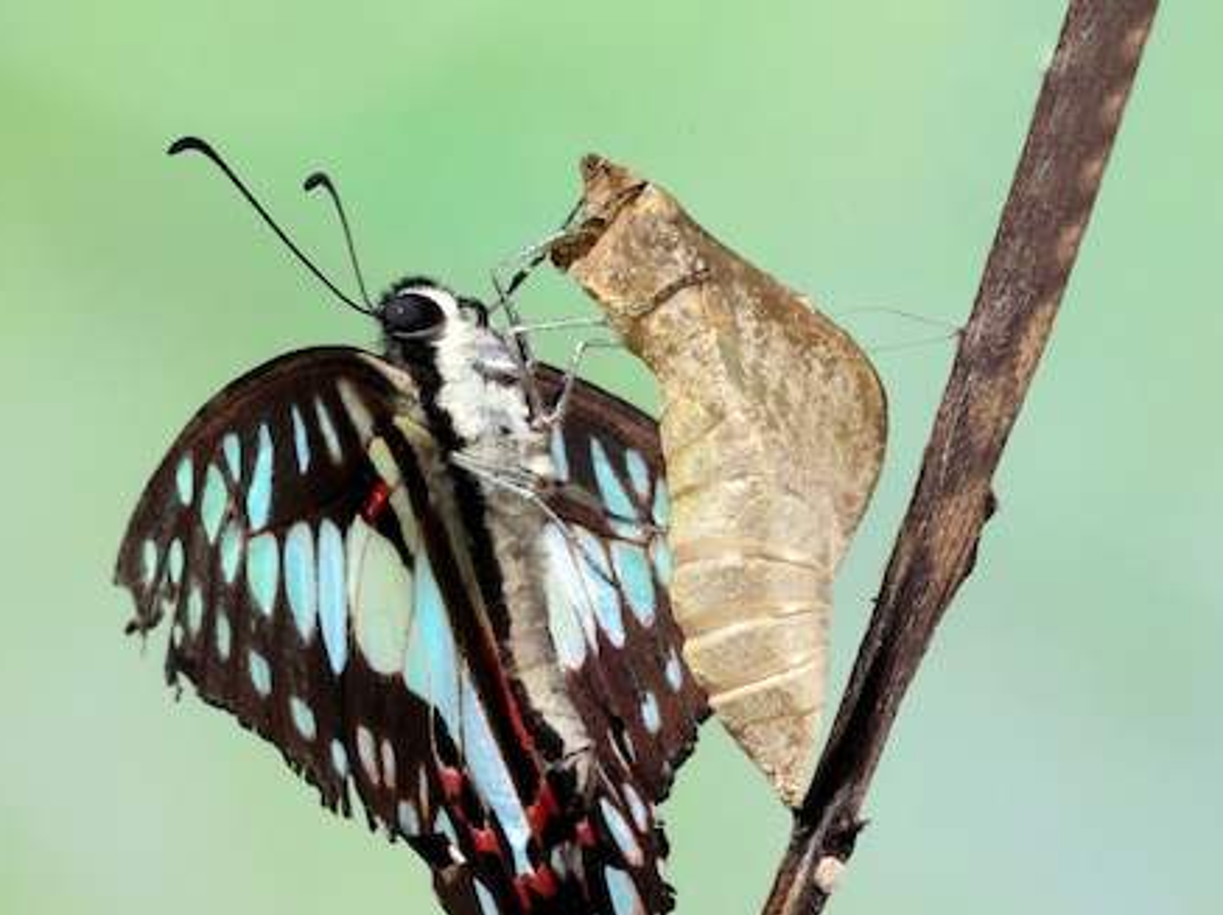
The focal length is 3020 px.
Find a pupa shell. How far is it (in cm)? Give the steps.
Pixel: (737, 457)
Edge pixels: (642, 177), (799, 804)
Size in the image = √((799 − 642)² + (804 − 177)²) = 646 px
Physical size ≈ 2.8 cm
Depth = focal length × physical size / size in the image = 3020 × 2.8 / 646 = 13.1 cm
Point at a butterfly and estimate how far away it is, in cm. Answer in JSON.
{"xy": [446, 625], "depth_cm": 16.1}
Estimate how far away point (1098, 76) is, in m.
0.12
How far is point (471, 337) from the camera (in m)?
0.15
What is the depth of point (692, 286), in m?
0.13
